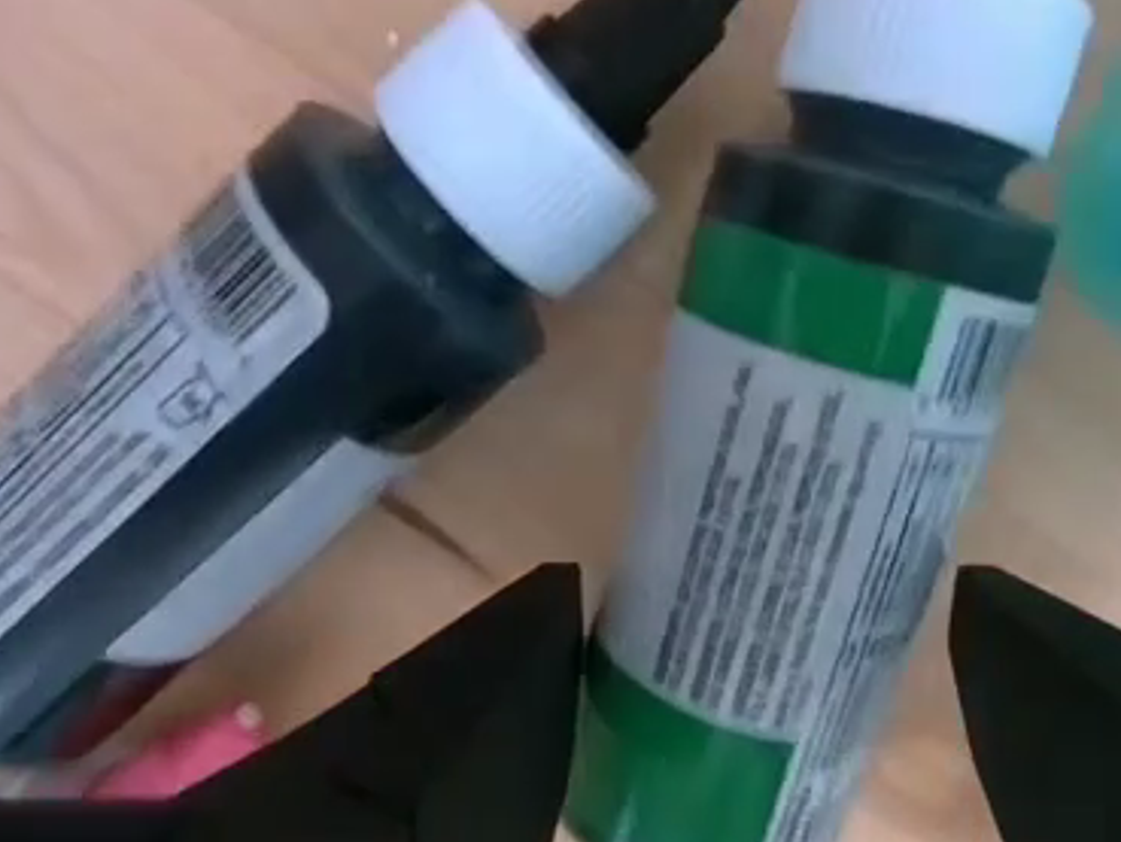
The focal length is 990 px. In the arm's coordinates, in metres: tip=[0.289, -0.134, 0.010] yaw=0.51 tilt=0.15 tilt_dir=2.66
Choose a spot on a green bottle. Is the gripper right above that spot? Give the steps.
Green bottle: pixel (818, 518)
Going straight down, the gripper lands at: (765, 611)
Gap right in the image: about 0.005 m
Gap up in the image: about 0.017 m
Image right, in the arm's axes = (cos(yaw), sin(yaw)) = (cos(0.51), sin(0.51)) = (0.873, 0.488)
Image up, in the arm's axes = (-sin(yaw), cos(yaw)) = (-0.488, 0.873)
Move = gap right * image right + gap up * image up = 0.005 * (0.873, 0.488) + 0.017 * (-0.488, 0.873) = (-0.004, 0.017) m
Target = tip + move = (0.289, -0.134) + (-0.004, 0.017) = (0.285, -0.117) m
Length of the move = sqrt((-0.004)^2 + 0.017^2) = 0.017 m
Lined up (within 0.02 m)? 0.017 < 0.02, so yes
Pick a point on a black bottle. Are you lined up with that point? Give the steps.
Black bottle: pixel (214, 460)
Going straight down, the gripper lands at: (765, 611)
Gap right in the image: about -0.053 m
Gap up in the image: about 0.020 m
Image right, in the arm's axes = (cos(yaw), sin(yaw)) = (cos(0.51), sin(0.51)) = (0.873, 0.488)
Image up, in the arm's axes = (-sin(yaw), cos(yaw)) = (-0.488, 0.873)
Move = gap right * image right + gap up * image up = -0.053 * (0.873, 0.488) + 0.020 * (-0.488, 0.873) = (-0.056, -0.008) m
Target = tip + move = (0.289, -0.134) + (-0.056, -0.008) = (0.233, -0.142) m
Length of the move = sqrt((-0.056)^2 + (-0.008)^2) = 0.057 m
Lined up (within 0.02 m)? 0.057 >= 0.02, so no
